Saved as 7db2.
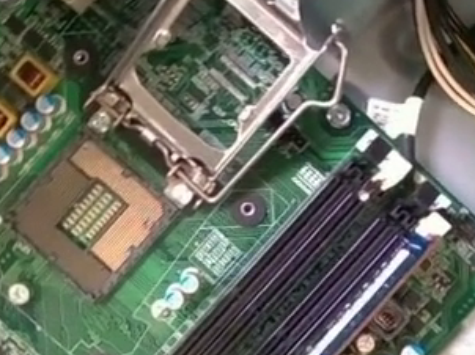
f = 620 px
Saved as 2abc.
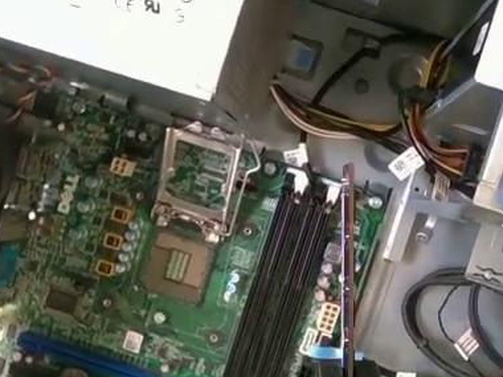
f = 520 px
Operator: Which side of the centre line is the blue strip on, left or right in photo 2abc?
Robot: Left
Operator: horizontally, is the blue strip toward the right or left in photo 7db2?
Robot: Right
